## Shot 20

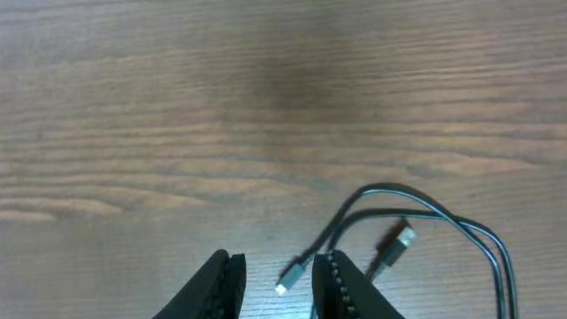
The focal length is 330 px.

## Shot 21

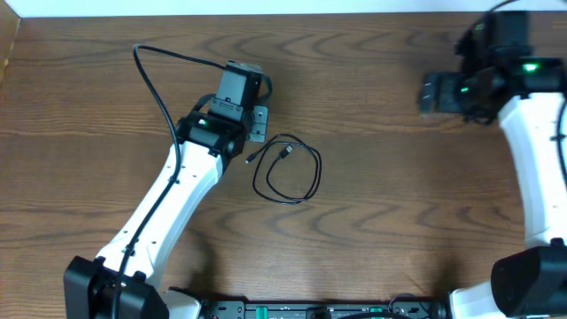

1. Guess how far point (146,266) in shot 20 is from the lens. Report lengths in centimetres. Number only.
26.7
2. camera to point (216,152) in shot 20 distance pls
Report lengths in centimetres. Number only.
27.7
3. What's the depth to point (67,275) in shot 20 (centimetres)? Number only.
26.9
